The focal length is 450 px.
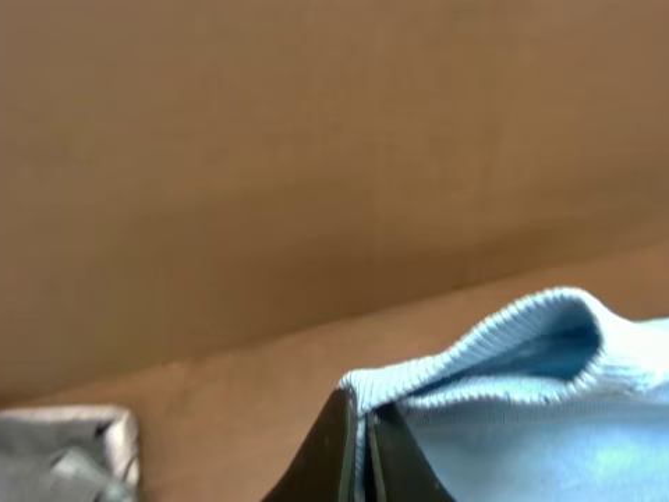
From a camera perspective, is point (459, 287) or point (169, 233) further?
point (459, 287)

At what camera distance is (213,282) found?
550mm

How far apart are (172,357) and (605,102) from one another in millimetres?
640

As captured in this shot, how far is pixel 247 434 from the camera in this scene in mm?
598

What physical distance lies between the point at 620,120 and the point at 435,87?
0.846 feet

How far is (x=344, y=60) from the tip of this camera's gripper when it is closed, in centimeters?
33.1

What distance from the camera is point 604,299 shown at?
687mm

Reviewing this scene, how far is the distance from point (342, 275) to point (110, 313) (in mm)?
281

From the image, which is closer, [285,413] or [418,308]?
[285,413]

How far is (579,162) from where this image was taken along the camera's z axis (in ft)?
1.774

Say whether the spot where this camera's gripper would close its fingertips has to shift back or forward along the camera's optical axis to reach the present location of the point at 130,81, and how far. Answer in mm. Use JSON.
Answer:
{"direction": "forward", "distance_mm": 246}

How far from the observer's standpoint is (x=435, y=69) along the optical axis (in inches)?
15.47

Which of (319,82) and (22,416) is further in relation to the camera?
(22,416)

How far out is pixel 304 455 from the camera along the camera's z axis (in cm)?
6.6

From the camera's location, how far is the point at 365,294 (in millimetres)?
656

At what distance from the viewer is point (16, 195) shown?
1.297ft

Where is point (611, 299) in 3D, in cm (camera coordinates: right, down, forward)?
(43.9, 7.6, 68.7)

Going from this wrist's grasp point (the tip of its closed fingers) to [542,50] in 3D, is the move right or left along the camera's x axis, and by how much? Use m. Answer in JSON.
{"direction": "right", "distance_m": 0.187}

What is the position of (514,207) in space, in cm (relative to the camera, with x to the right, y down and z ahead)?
(23.7, -5.8, 58.0)

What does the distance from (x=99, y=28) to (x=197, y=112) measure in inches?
3.41

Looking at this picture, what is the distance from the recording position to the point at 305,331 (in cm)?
69.3

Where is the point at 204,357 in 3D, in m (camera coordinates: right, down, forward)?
(-0.190, 0.157, 0.677)

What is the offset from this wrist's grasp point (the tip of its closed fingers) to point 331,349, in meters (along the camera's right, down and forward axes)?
(-0.009, 0.111, 0.575)

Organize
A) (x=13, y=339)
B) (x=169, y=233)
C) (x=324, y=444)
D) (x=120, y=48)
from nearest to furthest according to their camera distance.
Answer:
(x=324, y=444) < (x=120, y=48) < (x=169, y=233) < (x=13, y=339)

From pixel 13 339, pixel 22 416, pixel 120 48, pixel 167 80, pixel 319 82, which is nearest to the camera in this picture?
pixel 120 48

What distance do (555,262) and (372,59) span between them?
511 millimetres

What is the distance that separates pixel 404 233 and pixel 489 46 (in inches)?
9.56
